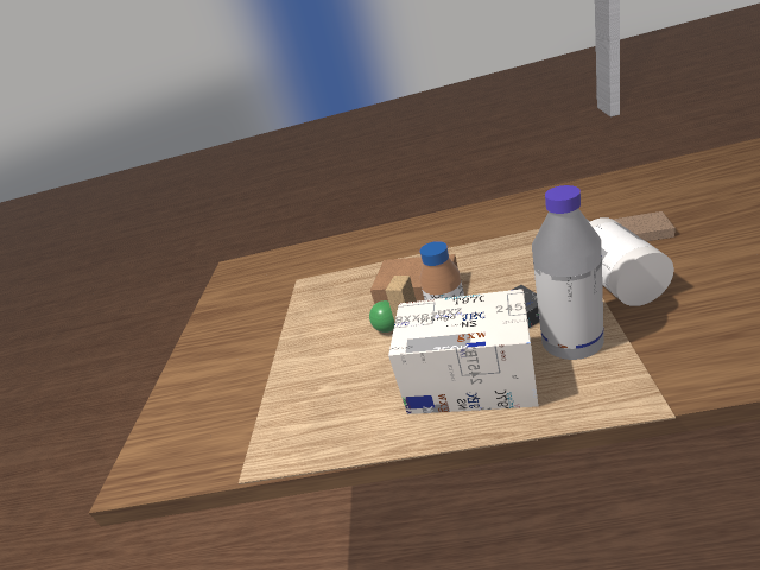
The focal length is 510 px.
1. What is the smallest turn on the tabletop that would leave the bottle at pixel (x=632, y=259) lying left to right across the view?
roughly 79°
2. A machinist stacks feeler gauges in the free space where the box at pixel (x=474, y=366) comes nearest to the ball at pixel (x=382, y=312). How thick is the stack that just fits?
roughly 0.054 meters
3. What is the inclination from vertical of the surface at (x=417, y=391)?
roughly 0°
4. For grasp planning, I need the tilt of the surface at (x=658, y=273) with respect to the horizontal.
roughly 90°
